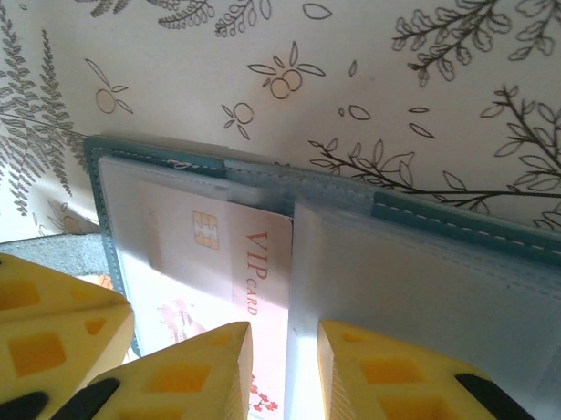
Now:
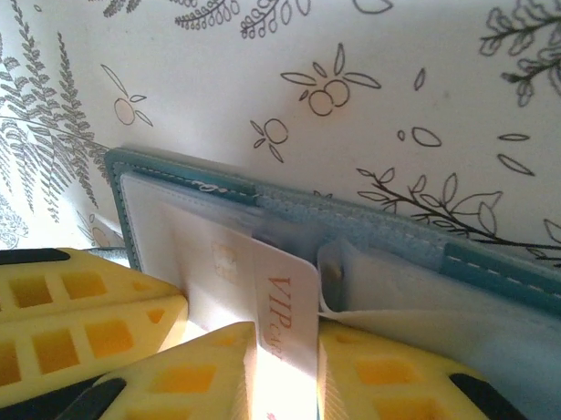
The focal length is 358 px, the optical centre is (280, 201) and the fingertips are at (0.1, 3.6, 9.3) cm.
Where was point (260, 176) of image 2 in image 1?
[229, 152]
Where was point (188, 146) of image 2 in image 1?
[165, 129]
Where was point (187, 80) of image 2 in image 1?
[167, 72]
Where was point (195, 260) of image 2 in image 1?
[174, 231]
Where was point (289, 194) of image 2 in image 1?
[254, 166]
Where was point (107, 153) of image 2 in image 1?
[85, 140]
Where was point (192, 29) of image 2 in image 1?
[173, 29]
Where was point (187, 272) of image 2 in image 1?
[166, 245]
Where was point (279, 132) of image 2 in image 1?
[246, 114]
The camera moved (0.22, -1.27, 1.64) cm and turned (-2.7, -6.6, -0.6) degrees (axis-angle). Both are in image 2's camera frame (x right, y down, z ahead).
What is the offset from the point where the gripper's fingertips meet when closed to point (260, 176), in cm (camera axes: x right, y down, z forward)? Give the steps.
Same point in image 1: (229, 152)
Lens distortion: small
Without the rotation = (229, 152) rotated by (2.7, 6.6, 0.6) degrees = (271, 135)
Shift in y = 135 - 176 = -41 px
Pixels from centre = 135 - 201 = -66 px
Depth = (focal length * move down - pixels from centre * move ahead) / shift = (358 * (-1.27) - (-66) * 1.64) / (-41) = (-454.66 - (-108.24)) / (-41) = -346.42 / (-41) = 8.4 cm
Right of the camera = (x - centre x) * depth / focal length = (260 - 280) * 8.4 / 358 = -0.5 cm
Down from the camera = (y - centre y) * depth / focal length = (176 - 201) * 8.4 / 358 = -0.6 cm
From the fingertips = (right, down, depth) - fingertips = (-0.5, -0.6, 8.4) - (0.1, 3.6, 9.3) = (-0.6, -4.2, -0.9) cm
If I closed now, would that point be between the fingertips? no
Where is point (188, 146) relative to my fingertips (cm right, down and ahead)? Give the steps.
Same point in image 1: (165, 129)
Lens distortion: small
Without the rotation = (165, 129) rotated by (2.7, 6.6, 0.6) degrees = (209, 113)
Shift in y = 113 - 146 = -33 px
Pixels from centre = 113 - 201 = -88 px
Depth = (focal length * move down - pixels from centre * move ahead) / shift = (358 * (-1.27) - (-88) * 1.64) / (-33) = (-454.66 - (-144.32)) / (-33) = -310.34 / (-33) = 9.4 cm
Right of the camera = (x - centre x) * depth / focal length = (188 - 280) * 9.4 / 358 = -2.4 cm
Down from the camera = (y - centre y) * depth / focal length = (146 - 201) * 9.4 / 358 = -1.4 cm
From the fingertips = (right, down, depth) - fingertips = (-2.4, -1.4, 9.4) - (0.1, 3.6, 9.3) = (-2.5, -5.0, 0.1) cm
If I closed now, would that point be between the fingertips? no
